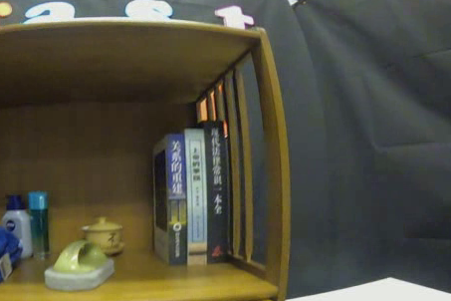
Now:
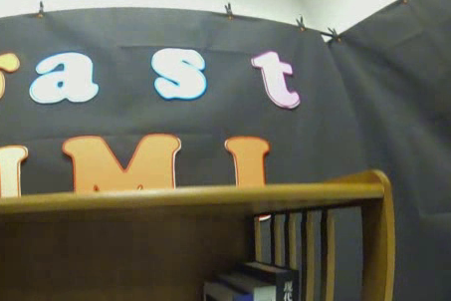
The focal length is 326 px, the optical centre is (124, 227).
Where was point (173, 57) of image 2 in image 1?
[145, 6]
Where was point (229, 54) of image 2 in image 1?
[196, 6]
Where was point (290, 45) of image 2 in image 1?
[254, 3]
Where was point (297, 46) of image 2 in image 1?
[261, 4]
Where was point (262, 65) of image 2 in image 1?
[224, 15]
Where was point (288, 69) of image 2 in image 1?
[249, 20]
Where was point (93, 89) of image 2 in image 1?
hidden
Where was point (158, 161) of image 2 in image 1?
hidden
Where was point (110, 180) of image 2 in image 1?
hidden
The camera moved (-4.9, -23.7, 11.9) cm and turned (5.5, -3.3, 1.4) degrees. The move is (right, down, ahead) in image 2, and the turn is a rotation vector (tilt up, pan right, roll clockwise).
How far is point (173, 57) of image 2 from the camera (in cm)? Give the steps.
In image 1: (145, 6)
Lens distortion: too large to triangulate
Depth ≈ 101.0 cm
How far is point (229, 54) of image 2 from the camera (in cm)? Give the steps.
In image 1: (196, 6)
Lens distortion: too large to triangulate
Depth ≈ 101.3 cm
